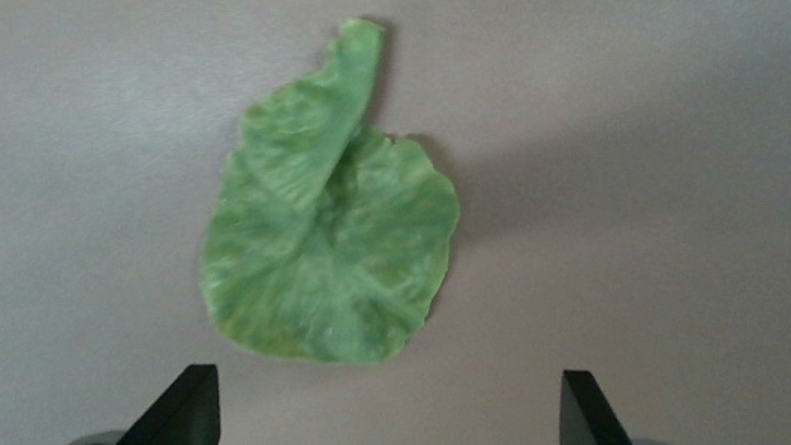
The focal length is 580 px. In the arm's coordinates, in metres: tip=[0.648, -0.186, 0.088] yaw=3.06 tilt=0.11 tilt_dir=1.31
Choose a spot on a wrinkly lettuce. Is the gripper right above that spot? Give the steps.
Wrinkly lettuce: at (330, 238)
Where the gripper would land: (406, 285)
Gap right in the image ~ -0.032 m
Gap up in the image ~ 0.021 m
Image right, in the arm's axes = (cos(yaw), sin(yaw)) = (cos(3.06), sin(3.06)) = (-0.997, 0.082)
Image up, in the arm's axes = (-sin(yaw), cos(yaw)) = (-0.082, -0.997)
Move = gap right * image right + gap up * image up = -0.032 * (-0.997, 0.082) + 0.021 * (-0.082, -0.997) = (0.030, -0.024) m
Target = tip + move = (0.648, -0.186) + (0.030, -0.024) = (0.678, -0.210) m
Distance to move = sqrt(0.030**2 + (-0.024)**2) = 0.038 m
Lined up (within 0.02 m)? 0.038 >= 0.02, so no
